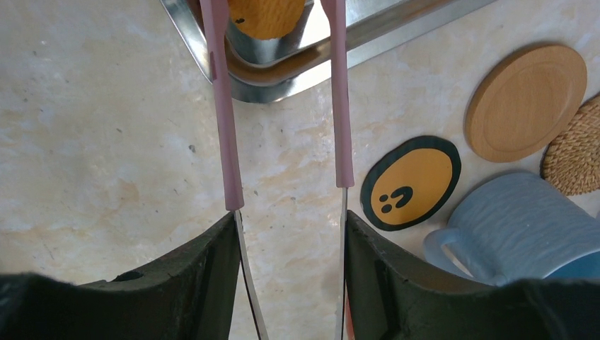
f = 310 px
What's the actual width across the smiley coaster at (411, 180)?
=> 88 mm
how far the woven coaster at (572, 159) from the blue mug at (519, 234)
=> 100 mm
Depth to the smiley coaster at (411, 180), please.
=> 246 mm
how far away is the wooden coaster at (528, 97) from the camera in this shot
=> 219 mm
